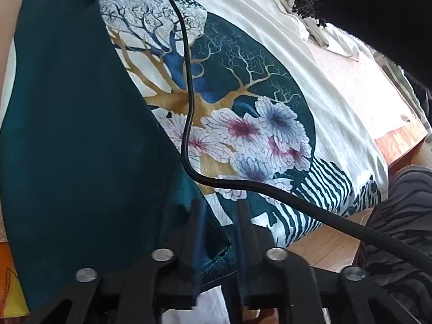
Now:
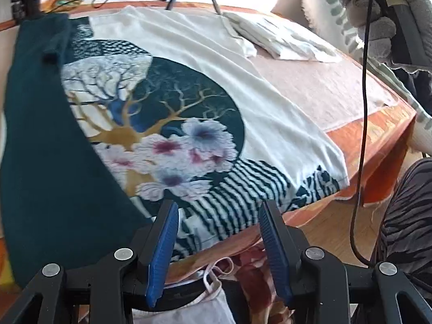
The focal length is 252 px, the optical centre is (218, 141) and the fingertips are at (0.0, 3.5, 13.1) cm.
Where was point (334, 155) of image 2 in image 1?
[382, 166]
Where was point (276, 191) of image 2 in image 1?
[342, 198]
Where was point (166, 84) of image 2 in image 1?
[229, 48]
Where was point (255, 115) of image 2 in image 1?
[319, 107]
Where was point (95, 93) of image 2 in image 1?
[144, 38]
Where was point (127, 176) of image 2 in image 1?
[202, 162]
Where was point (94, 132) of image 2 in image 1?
[149, 91]
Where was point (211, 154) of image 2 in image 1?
[289, 147]
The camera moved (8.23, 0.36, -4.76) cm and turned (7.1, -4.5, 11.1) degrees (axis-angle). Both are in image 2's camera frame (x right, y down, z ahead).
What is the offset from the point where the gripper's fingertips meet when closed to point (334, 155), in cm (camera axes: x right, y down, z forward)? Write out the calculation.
Match in image 1: (382, 166)
Lens distortion: too large to triangulate
Depth ~ 28.8 cm
Right of the camera ~ 14.4 cm
Down from the camera ~ 1.8 cm
Offset = (right, down, depth) - fingertips = (14.4, 1.8, 28.8) - (0.0, 3.5, 13.1) = (14.4, -1.7, 15.7) cm
Between the fingers? no
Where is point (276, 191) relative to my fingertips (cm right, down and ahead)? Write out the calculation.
Match in image 1: (342, 198)
Lens distortion: too large to triangulate
Depth ~ 23.4 cm
Right of the camera ~ 5.6 cm
Down from the camera ~ 4.8 cm
Offset = (right, down, depth) - fingertips = (5.6, 4.8, 23.4) - (0.0, 3.5, 13.1) = (5.6, 1.3, 10.3) cm
Between the fingers? no
